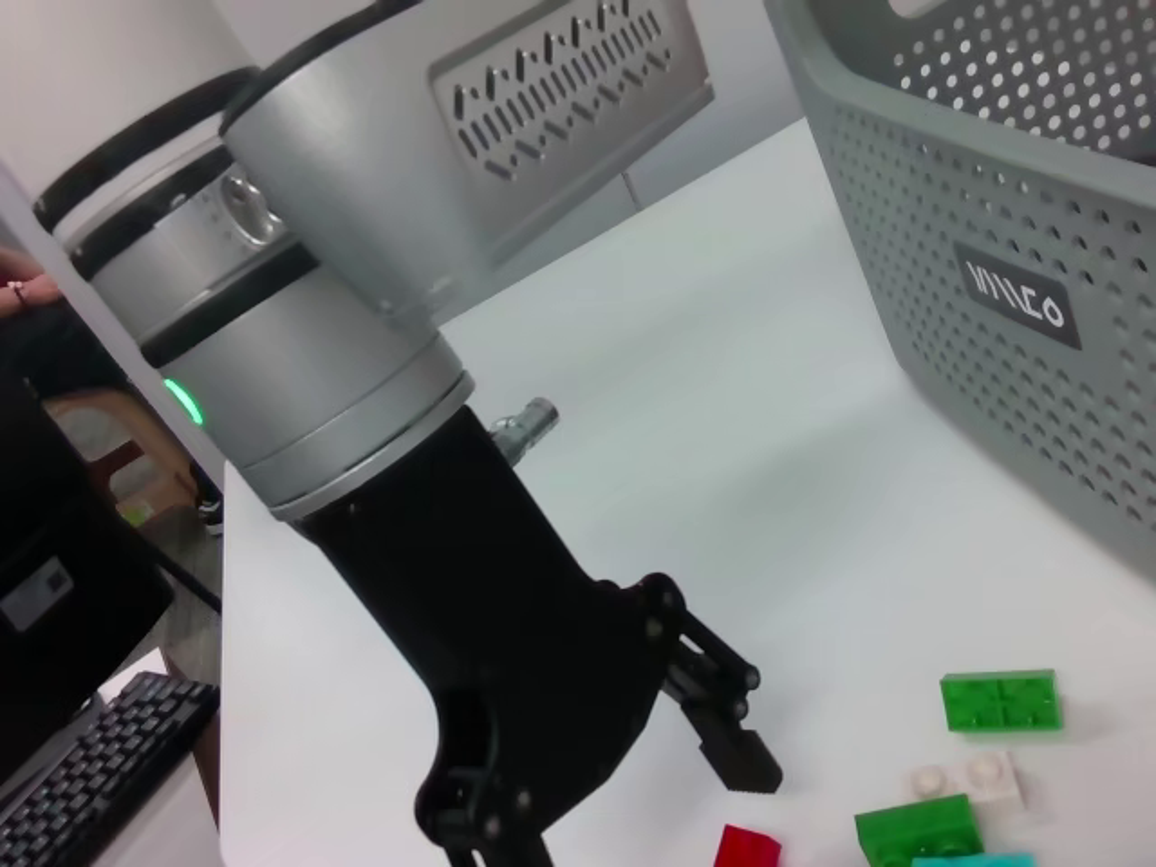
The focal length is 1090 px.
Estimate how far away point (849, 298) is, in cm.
55.6
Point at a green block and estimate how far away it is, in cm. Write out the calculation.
Pixel: (997, 699)
Edges: (1000, 672), (1002, 730)
Apparent span = √((1002 - 1000)² + (730 - 672)²) = 58 px
Actual span ≈ 1.7 cm
Distance from the camera = focal length · actual span / apparent span = 1090 · 1.7 / 58 = 31.9 cm
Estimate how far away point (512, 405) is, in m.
0.625
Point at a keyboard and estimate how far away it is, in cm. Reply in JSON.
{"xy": [78, 808], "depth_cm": 82.3}
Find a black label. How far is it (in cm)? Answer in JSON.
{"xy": [1008, 289], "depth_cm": 32.3}
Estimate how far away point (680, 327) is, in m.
0.611
